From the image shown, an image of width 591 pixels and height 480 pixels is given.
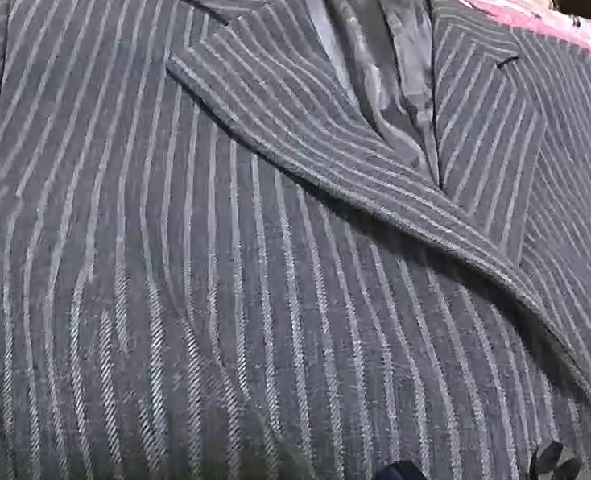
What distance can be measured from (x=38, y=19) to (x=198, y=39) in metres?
0.071

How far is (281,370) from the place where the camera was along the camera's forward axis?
0.390ft

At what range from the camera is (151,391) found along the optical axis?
102 mm

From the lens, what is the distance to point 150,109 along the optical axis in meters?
0.185

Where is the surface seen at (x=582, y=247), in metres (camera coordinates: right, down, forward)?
(0.134, -0.003, 0.203)

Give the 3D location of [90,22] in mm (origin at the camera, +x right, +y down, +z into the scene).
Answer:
(-81, -99, 189)

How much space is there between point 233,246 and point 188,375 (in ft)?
0.162

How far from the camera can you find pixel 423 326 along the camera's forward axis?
0.137 meters

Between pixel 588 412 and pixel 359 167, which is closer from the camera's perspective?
pixel 588 412

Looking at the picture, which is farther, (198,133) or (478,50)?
(478,50)

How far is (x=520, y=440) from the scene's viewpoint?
11.6cm

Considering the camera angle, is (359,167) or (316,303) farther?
(359,167)

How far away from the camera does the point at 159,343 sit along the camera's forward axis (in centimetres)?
11.1

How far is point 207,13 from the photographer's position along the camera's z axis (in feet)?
0.720

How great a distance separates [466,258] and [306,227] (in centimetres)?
5.2

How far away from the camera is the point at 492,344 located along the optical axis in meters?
0.135

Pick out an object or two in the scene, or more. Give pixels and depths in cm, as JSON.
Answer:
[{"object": "striped jacket", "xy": [192, 258], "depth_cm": 13.9}]

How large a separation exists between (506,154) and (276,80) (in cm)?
11.2
